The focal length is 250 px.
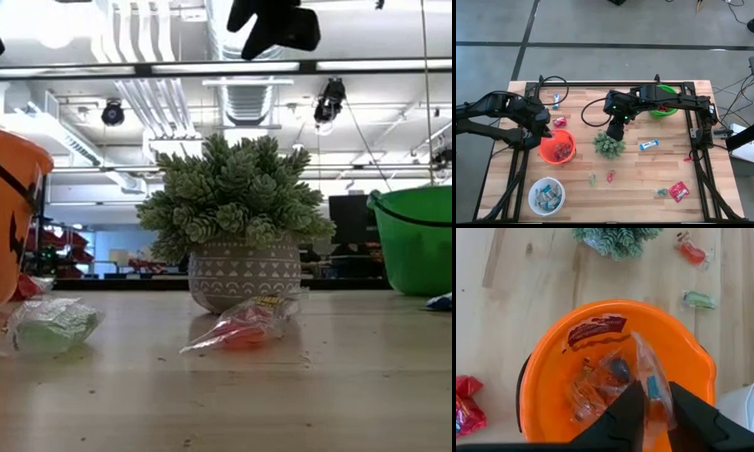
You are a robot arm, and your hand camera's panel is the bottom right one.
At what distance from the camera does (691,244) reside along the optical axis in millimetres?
405

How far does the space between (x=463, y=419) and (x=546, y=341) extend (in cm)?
15.9

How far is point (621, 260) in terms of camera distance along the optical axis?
37.9cm

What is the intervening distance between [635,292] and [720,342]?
0.158 meters

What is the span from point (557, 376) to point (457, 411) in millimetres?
120

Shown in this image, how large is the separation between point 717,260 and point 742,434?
0.420 metres

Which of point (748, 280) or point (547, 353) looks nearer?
point (547, 353)

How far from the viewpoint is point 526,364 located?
0.312 meters

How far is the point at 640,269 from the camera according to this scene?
1.254 feet

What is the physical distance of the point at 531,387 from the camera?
0.195 meters

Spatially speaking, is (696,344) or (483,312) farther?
(483,312)

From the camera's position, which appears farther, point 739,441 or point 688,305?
point 688,305

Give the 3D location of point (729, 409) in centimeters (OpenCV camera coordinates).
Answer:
(15.9, 8.9, 29.5)

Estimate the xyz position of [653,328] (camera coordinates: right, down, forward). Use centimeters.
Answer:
(4.9, -1.1, 24.3)

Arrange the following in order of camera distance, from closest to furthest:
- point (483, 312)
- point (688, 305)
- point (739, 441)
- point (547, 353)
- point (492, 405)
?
point (739, 441) < point (547, 353) < point (492, 405) < point (483, 312) < point (688, 305)

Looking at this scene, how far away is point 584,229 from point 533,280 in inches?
4.44

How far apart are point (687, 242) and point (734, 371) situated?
22.7cm

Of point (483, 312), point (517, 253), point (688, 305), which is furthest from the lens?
point (688, 305)

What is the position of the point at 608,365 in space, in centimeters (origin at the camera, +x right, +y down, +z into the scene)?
(0.6, 3.3, 31.4)

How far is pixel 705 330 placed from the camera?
1.241 ft

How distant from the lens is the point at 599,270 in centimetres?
37.0

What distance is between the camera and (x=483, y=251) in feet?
1.145

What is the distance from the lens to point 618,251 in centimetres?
31.0
